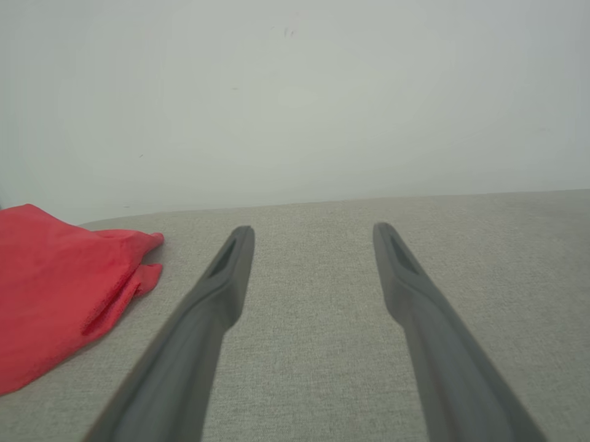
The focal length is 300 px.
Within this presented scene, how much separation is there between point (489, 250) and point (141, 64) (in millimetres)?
628

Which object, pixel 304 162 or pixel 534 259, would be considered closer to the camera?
pixel 534 259

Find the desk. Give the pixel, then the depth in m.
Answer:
(551, 275), 0.277 m

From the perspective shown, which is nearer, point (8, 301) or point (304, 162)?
point (8, 301)

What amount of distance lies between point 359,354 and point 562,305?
19.4 centimetres

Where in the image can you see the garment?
(16,307)

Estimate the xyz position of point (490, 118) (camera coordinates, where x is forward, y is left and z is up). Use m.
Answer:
(0.584, -0.412, 0.217)

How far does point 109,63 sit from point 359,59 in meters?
0.449

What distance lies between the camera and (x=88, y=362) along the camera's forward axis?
253mm

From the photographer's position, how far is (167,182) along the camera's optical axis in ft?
2.163

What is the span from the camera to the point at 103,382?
0.237 m

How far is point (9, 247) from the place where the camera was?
1.009 feet

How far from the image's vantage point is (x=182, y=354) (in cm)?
6.5

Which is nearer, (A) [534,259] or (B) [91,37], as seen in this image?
(A) [534,259]

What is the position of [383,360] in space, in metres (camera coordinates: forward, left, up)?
(0.223, -0.067, -0.105)

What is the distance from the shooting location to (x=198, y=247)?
0.384 meters

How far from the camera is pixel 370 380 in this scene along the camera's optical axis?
0.212 meters

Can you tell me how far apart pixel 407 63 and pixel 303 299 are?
49.4 centimetres

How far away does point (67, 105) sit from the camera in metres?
0.584
